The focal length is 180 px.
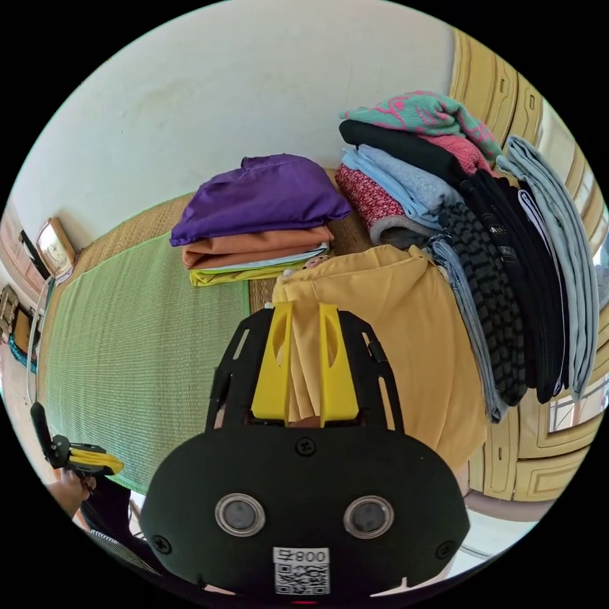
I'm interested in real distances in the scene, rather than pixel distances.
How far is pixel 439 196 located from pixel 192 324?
0.61 m

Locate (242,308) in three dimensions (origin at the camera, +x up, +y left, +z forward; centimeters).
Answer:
(0.1, 13.2, 34.2)

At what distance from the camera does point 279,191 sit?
0.32 metres

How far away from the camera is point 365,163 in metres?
0.43

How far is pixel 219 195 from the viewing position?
0.33 meters

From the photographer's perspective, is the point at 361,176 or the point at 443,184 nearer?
the point at 443,184

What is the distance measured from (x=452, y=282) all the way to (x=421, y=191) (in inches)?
8.94

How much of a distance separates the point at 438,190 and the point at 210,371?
0.61m

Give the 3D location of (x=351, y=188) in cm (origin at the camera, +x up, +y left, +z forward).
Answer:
(37.7, -13.8, 47.1)

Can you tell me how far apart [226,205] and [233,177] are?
0.461 feet

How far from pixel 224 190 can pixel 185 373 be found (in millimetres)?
401

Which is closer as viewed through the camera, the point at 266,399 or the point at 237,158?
the point at 266,399

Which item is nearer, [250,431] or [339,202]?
[250,431]

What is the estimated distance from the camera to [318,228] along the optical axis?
32.9 centimetres

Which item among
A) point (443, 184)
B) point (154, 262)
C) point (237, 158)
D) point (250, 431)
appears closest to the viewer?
point (250, 431)

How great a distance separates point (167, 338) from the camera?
0.975 feet

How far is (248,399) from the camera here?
61 millimetres

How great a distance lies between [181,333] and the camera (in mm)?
304

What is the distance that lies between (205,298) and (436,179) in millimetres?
600

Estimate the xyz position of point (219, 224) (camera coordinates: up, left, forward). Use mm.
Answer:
(161, 170, 295)

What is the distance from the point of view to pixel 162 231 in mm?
447

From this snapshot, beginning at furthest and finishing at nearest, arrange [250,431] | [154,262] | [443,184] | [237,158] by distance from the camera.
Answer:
1. [237,158]
2. [154,262]
3. [443,184]
4. [250,431]

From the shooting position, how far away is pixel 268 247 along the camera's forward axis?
328 millimetres
